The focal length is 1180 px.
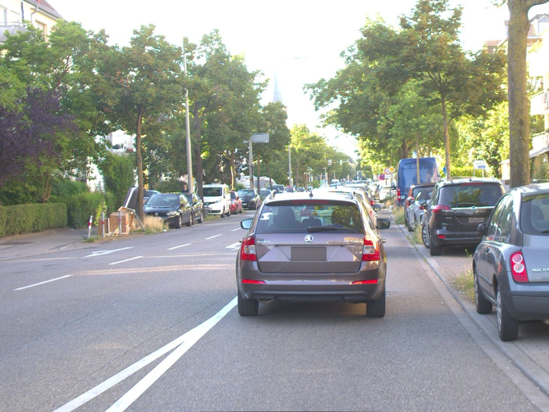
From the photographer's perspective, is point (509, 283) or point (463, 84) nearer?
point (509, 283)

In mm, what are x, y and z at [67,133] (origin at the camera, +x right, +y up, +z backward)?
(-7635, 2673, -43370)

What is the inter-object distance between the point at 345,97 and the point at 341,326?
52.3m

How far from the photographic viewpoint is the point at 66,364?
33.3 feet

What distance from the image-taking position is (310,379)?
9.49 metres

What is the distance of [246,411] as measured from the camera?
26.8 feet

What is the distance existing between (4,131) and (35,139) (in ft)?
3.28

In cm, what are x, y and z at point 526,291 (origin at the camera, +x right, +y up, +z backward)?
(236, -79, -1101)

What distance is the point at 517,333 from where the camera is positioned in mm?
11230

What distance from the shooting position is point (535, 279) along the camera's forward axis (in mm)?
11041

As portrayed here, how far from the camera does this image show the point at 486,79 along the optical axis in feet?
101

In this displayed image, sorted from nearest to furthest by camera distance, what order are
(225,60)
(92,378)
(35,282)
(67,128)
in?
(92,378)
(35,282)
(67,128)
(225,60)

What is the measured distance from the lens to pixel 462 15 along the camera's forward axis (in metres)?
31.4

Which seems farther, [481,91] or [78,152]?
[78,152]

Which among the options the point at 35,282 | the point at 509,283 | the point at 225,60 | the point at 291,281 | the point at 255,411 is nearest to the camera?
the point at 255,411

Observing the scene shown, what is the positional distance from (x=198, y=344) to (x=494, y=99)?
21.1 metres

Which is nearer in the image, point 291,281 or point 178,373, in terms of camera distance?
point 178,373

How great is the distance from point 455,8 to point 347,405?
25.0 m

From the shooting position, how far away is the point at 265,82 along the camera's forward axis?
7682 centimetres

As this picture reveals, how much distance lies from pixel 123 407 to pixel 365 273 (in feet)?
15.6

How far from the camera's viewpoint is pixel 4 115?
36.9m

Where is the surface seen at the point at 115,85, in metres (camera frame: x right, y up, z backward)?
(-5.88, 4.43, -43.48)

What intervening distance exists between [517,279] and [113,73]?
124 feet
